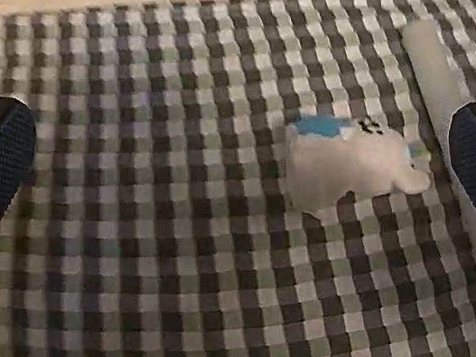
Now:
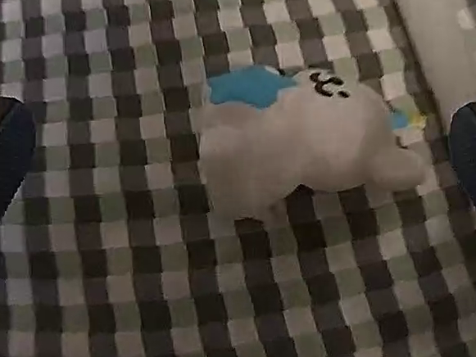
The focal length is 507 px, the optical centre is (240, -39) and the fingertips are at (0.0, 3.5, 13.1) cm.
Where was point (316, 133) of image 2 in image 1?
[365, 155]
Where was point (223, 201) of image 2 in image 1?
[301, 200]
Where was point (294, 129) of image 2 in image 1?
[351, 153]
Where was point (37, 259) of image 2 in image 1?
[163, 243]
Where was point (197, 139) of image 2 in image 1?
[278, 164]
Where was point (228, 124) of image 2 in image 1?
[311, 148]
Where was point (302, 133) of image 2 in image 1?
[356, 155]
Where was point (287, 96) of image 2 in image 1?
[346, 132]
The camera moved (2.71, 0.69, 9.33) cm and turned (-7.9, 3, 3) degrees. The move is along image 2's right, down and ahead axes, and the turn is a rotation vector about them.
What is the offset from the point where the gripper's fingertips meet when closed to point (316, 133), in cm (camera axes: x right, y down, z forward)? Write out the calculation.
In image 1: (365, 155)
Lens distortion: too large to triangulate
Estimated depth ~ 13.9 cm
Right of the camera ~ 2.2 cm
Down from the camera ~ 4.9 cm
Offset = (right, down, depth) - fingertips = (2.2, 4.9, 13.9) - (0.0, 3.5, 13.1) = (2.2, 1.4, 0.8) cm
If I closed now, would that point be between the fingertips? maybe
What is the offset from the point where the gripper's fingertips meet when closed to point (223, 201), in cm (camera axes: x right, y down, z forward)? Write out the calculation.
In image 1: (301, 200)
Lens distortion: too large to triangulate
Estimated depth ~ 13.8 cm
Right of the camera ~ -0.5 cm
Down from the camera ~ 7.1 cm
Offset = (right, down, depth) - fingertips = (-0.5, 7.1, 13.8) - (0.0, 3.5, 13.1) = (-0.5, 3.6, 0.7) cm
If I closed now, would that point be between the fingertips? no
